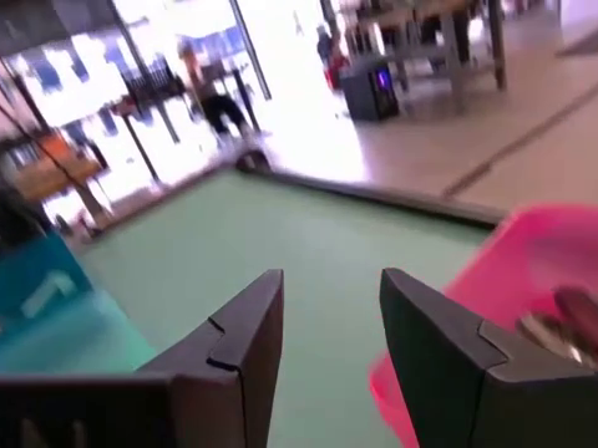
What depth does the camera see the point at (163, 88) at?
4.07 m.

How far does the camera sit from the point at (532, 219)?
0.27 m.

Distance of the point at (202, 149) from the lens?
4.38 m.

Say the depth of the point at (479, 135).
2.66 m.

